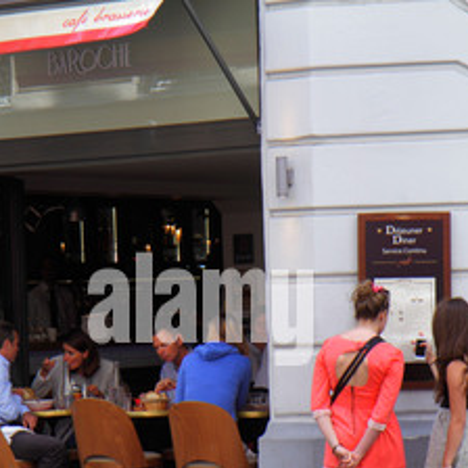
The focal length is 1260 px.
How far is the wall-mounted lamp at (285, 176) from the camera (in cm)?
765.2
